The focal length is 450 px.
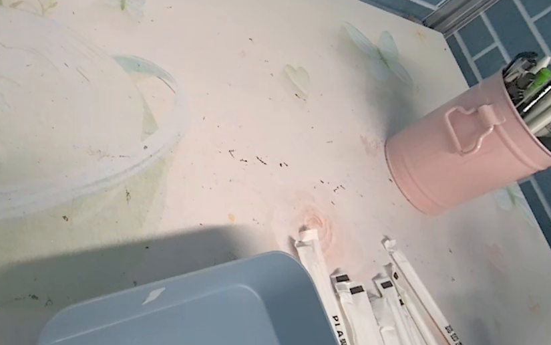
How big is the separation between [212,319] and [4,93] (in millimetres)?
186

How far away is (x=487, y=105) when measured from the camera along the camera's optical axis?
453 mm

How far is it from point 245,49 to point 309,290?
0.230 meters

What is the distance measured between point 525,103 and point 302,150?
20.4cm

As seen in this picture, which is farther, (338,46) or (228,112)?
(338,46)

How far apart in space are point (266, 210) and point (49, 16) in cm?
21.3

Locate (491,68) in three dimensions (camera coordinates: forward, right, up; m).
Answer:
(0.784, 0.303, 0.143)

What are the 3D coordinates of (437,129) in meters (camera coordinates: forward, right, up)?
(0.487, 0.144, 0.037)

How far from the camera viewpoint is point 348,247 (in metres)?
0.412

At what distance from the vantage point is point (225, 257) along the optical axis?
0.314 metres

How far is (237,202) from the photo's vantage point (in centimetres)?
34.4

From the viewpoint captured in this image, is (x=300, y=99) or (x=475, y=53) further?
(x=475, y=53)

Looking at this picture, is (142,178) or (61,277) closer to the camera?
(61,277)

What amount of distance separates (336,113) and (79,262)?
32.3cm

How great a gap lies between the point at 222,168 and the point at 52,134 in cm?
13.3

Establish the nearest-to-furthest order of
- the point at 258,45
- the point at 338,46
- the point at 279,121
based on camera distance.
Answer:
the point at 279,121, the point at 258,45, the point at 338,46

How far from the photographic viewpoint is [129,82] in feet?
1.046

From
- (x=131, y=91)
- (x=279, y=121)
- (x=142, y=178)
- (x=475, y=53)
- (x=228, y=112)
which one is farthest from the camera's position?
(x=475, y=53)

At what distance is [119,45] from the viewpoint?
0.328 m

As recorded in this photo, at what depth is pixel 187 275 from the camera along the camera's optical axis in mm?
238

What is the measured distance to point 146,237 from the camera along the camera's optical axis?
27.5 cm

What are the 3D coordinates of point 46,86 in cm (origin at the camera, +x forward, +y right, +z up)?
(26.8, -14.9, 5.3)

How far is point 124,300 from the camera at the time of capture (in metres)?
0.214
